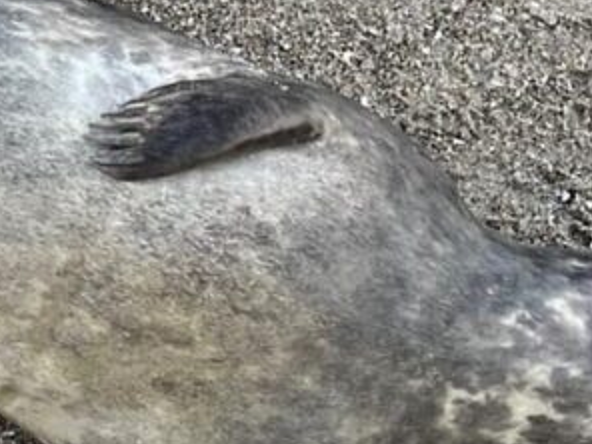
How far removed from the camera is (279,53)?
3.70 m

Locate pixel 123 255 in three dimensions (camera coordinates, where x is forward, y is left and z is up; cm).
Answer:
(280, 32, -6)

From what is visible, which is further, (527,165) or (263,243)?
(527,165)

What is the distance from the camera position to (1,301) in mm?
2811

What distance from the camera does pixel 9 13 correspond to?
10.0ft

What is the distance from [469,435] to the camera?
10.1 feet

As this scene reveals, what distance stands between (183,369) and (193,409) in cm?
9

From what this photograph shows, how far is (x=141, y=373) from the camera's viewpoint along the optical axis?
286 centimetres

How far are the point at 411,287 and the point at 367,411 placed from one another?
0.25 m

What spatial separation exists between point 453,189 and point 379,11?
2.16 feet

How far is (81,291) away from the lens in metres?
2.80

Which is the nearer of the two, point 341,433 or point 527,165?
point 341,433

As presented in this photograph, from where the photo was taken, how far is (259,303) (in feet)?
9.31

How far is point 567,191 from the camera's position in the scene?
357 cm

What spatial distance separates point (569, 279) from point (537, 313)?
146 millimetres

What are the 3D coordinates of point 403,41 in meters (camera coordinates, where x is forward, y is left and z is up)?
(3.72, -0.26, 0.44)

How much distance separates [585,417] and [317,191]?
0.70 metres

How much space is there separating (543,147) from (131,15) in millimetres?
1019

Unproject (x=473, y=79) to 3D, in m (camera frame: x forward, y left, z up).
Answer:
(3.68, -0.42, 0.35)

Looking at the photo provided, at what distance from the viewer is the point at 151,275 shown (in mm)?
2806
